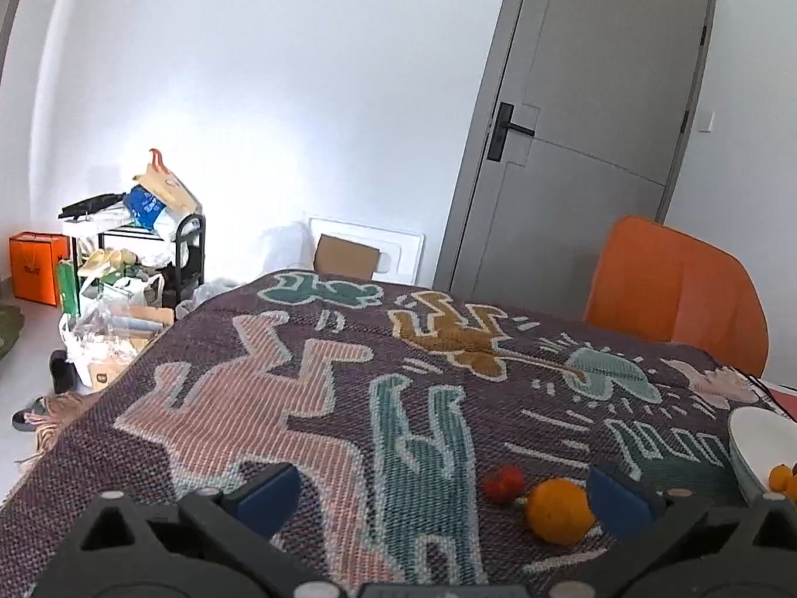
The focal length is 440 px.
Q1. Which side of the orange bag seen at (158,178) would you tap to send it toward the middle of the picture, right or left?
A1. left

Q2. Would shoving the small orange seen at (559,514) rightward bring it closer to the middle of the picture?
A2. no

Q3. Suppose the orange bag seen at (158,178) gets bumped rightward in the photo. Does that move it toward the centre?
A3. yes

